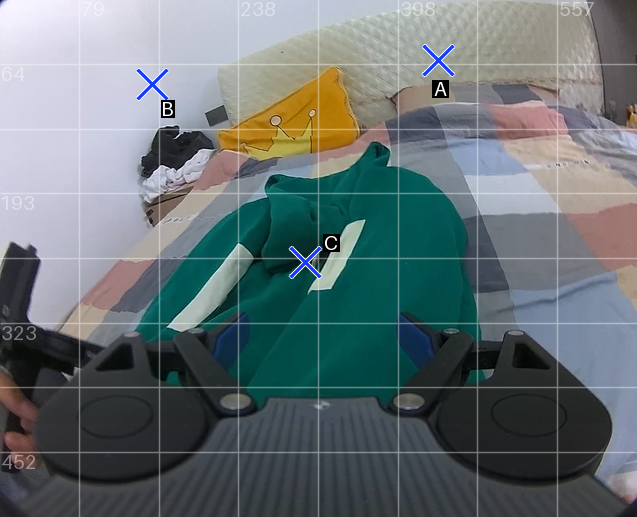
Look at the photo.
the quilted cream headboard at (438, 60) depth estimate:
36.7 inches
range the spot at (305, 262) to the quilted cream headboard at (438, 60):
40.7 inches
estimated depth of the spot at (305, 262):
16.8 inches
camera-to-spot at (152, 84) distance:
52.3 inches
